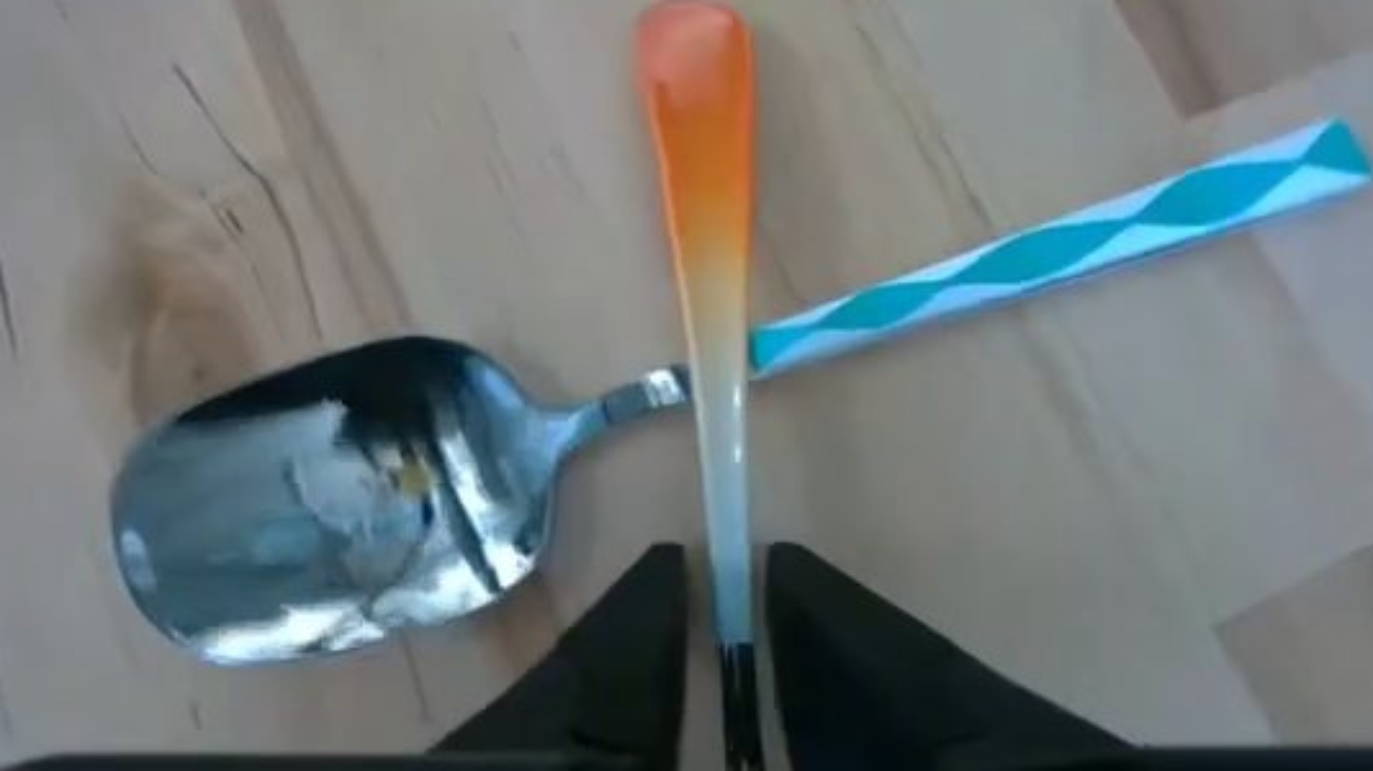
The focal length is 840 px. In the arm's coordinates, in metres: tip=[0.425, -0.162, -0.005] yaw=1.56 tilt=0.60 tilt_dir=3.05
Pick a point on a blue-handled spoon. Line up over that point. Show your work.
Blue-handled spoon: pixel (677, 391)
Where the gripper would land: (732, 585)
Offset right in the picture ≈ -0.007 m
Offset up in the picture ≈ 0.023 m
Picture right, in the arm's axes = (cos(yaw), sin(yaw)) = (cos(1.56), sin(1.56)) = (0.011, 1.000)
Picture up, in the arm's axes = (-sin(yaw), cos(yaw)) = (-1.000, 0.011)
Move = offset right × picture right + offset up × picture up = -0.007 × (0.011, 1.000) + 0.023 × (-1.000, 0.011) = (-0.023, -0.007) m
Target = tip + move = (0.425, -0.162) + (-0.023, -0.007) = (0.402, -0.169) m
Length of the move = √((-0.023)² + (-0.007)²) = 0.024 m
Lined up before the move (within 0.02 m)? 0.024 ≥ 0.02, so no
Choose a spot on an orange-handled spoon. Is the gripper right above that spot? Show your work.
Orange-handled spoon: pixel (692, 276)
Where the gripper would land: (732, 585)
Offset right in the picture ≈ -0.005 m
Offset up in the picture ≈ 0.037 m
Picture right, in the arm's axes = (cos(yaw), sin(yaw)) = (cos(1.56), sin(1.56)) = (0.011, 1.000)
Picture up, in the arm's axes = (-sin(yaw), cos(yaw)) = (-1.000, 0.011)
Move = offset right × picture right + offset up × picture up = -0.005 × (0.011, 1.000) + 0.037 × (-1.000, 0.011) = (-0.037, -0.005) m
Target = tip + move = (0.425, -0.162) + (-0.037, -0.005) = (0.388, -0.167) m
Length of the move = √((-0.037)² + (-0.005)²) = 0.037 m
Lined up (within 0.02 m)? 0.037 ≥ 0.02, so no
